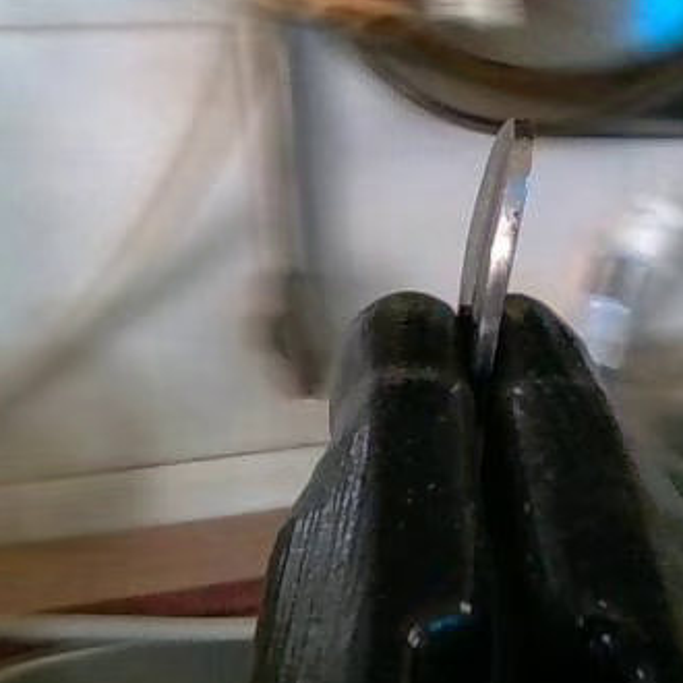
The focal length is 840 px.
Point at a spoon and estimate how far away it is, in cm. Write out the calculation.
Location: (495, 232)
Opposite edges: (469, 355), (516, 121)
Apparent size = √((516 − 469)² + (355 − 121)²) = 239 px
Actual size ≈ 2.5 cm
Distance = focal length × actual size ÷ apparent size = 840 × 2.5 ÷ 239 = 8.8 cm
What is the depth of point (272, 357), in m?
0.461
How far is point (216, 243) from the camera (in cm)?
43.7
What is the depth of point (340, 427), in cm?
7.6
